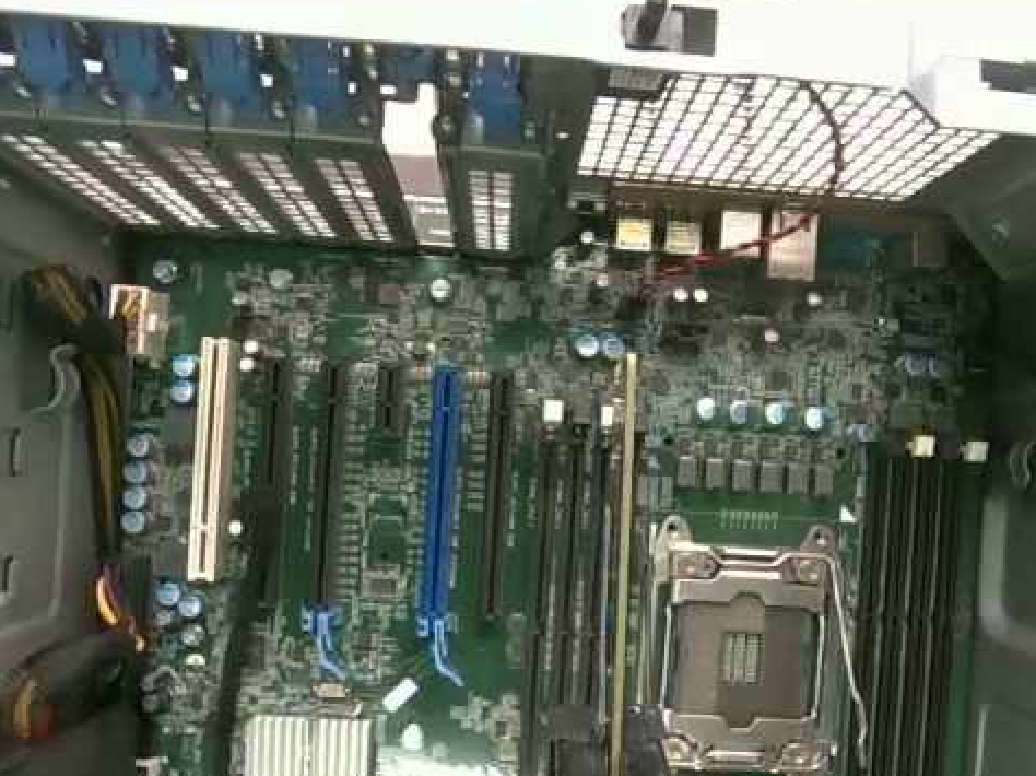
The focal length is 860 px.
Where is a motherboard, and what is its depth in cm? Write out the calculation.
Location: (377, 442)
Opposite edges: (153, 571), (863, 544)
Size in the image = √((863 − 153)² + (571 − 544)²) = 711 px
True size ≈ 26.5 cm
Distance = focal length × true size / size in the image = 860 × 26.5 / 711 = 32.1 cm
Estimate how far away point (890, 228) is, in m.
0.312
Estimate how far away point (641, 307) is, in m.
0.310
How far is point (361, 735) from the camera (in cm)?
31.5
